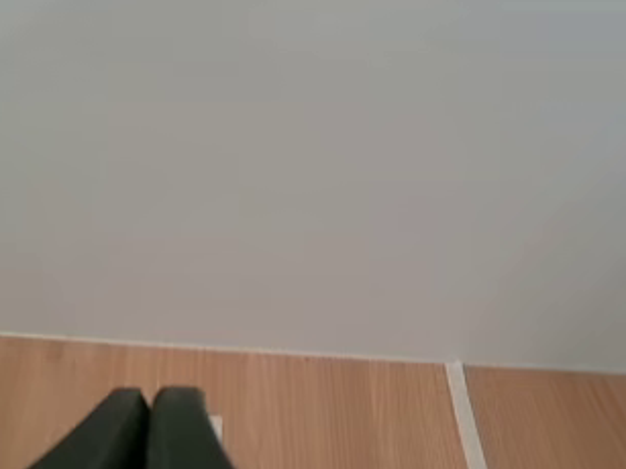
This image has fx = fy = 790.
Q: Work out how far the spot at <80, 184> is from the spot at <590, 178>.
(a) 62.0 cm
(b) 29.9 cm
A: (b)
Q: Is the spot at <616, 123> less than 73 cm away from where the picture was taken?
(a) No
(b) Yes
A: (b)
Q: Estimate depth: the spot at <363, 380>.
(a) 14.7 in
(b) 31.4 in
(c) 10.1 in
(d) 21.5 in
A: (d)
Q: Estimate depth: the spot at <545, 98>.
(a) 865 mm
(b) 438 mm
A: (b)
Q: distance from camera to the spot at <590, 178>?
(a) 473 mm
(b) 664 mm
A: (a)
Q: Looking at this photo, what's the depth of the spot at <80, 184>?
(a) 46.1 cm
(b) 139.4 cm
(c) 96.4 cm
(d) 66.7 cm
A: (a)
